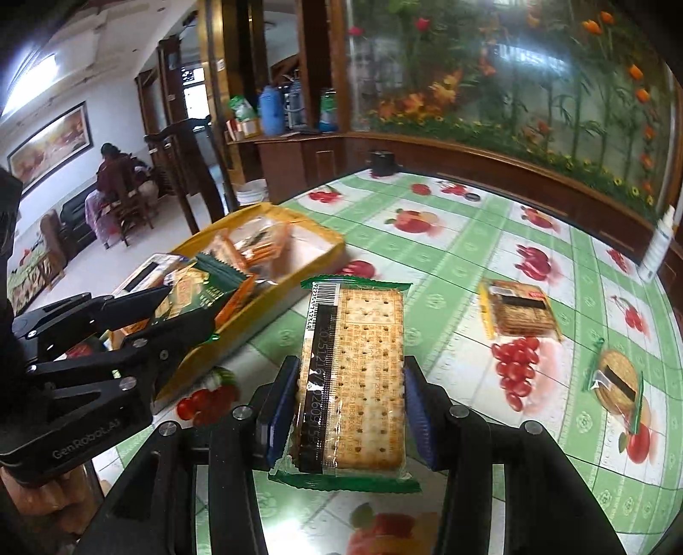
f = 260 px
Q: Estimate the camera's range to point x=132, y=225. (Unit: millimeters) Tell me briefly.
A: Point x=132, y=225 sits about 2391 mm away.
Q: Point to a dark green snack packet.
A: x=200, y=290
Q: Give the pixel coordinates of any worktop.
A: x=469, y=255
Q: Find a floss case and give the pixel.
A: I don't see any floss case in this image.
